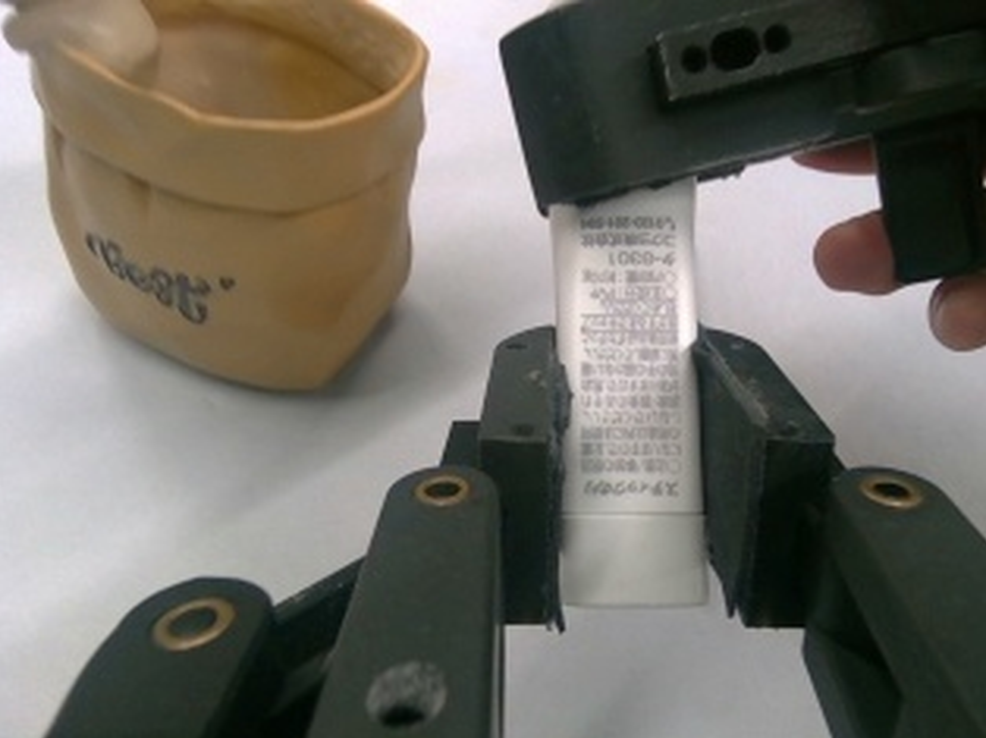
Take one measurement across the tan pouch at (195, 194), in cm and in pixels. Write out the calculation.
Actual span ~ 7.7 cm
Endpoints: (51, 194), (406, 194)
Span in pixels = 406 - 51 = 355 px
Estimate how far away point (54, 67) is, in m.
0.124
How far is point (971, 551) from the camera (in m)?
0.062
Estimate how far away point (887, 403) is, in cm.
22.7
